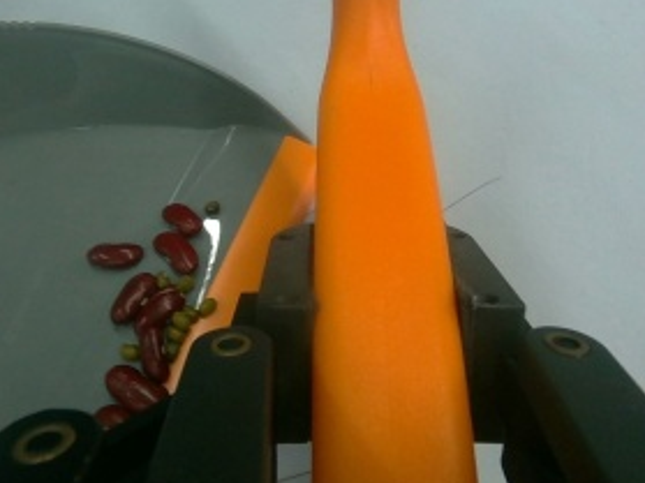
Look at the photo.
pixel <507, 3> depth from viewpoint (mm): 222
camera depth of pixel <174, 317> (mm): 141
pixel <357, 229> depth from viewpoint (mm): 88
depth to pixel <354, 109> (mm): 106
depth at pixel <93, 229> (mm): 160
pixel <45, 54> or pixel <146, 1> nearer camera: pixel <45, 54>
